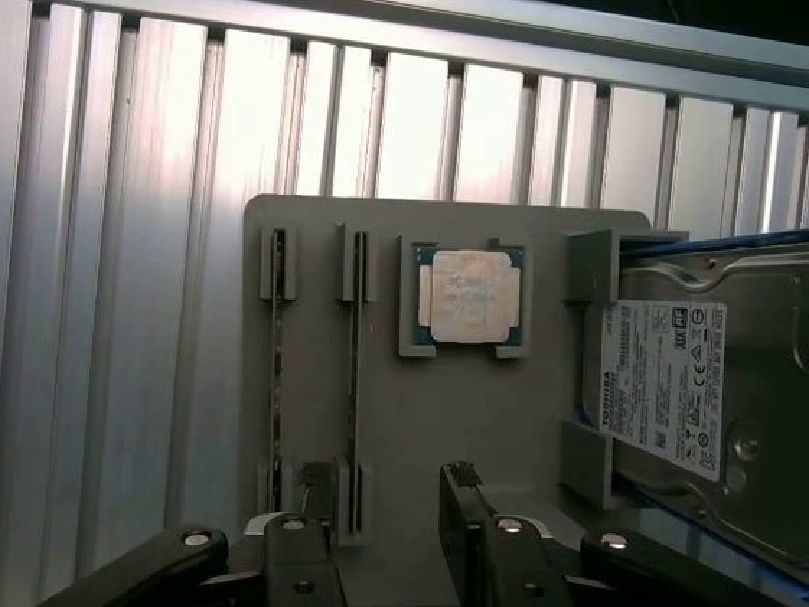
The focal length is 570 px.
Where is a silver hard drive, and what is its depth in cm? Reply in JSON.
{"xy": [694, 387], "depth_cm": 20.4}
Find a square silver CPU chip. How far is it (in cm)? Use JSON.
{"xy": [470, 300], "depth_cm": 26.6}
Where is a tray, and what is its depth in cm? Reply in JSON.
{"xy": [384, 430], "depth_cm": 27.5}
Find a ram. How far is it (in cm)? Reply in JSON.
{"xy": [355, 377], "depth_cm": 26.6}
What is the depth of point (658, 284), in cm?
22.6
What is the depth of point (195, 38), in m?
0.273
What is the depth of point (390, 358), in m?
0.275
